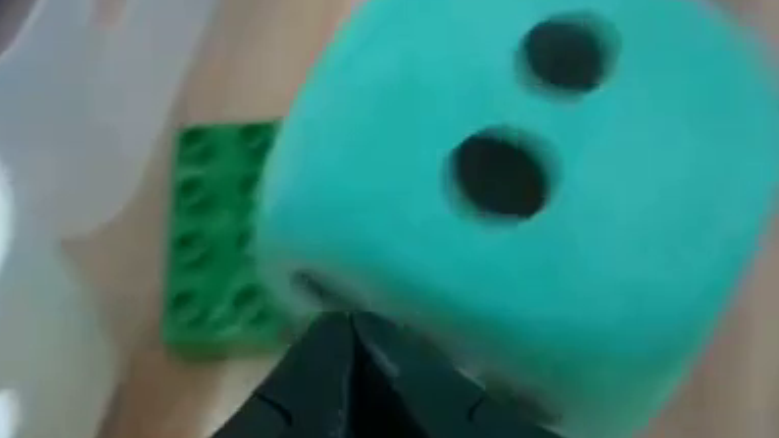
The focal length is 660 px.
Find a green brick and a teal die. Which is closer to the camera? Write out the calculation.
Green brick: pixel (223, 322), depth ~ 16.6 cm
Teal die: pixel (531, 157), depth ~ 10.7 cm
Depths: 10.7 < 16.6
Answer: teal die
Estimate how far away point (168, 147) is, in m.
0.212
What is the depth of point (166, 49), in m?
0.203
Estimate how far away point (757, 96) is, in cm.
10.9
